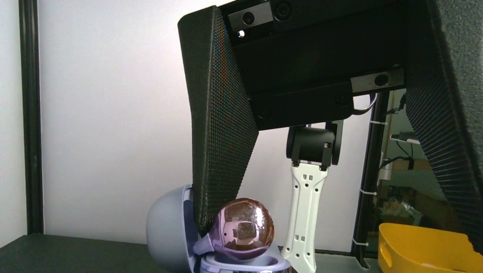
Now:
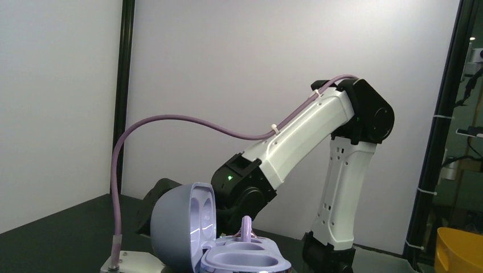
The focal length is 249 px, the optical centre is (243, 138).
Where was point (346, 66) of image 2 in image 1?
hidden
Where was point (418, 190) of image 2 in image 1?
[361, 191]
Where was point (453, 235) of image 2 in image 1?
[392, 231]
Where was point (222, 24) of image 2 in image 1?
[154, 30]
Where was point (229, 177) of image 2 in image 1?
moved
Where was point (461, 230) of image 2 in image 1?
[397, 224]
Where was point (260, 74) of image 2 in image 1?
hidden
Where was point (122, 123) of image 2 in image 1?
[37, 149]
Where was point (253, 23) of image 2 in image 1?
hidden
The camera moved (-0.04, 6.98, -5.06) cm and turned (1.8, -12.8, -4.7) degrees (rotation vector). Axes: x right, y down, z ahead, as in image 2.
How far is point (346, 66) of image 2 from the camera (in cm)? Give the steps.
Same point in image 1: hidden, so can't triangulate
Depth ≈ 72.1 cm
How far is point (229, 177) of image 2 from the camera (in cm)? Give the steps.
Same point in image 1: it moved, so can't triangulate
Depth ≈ 32.2 cm
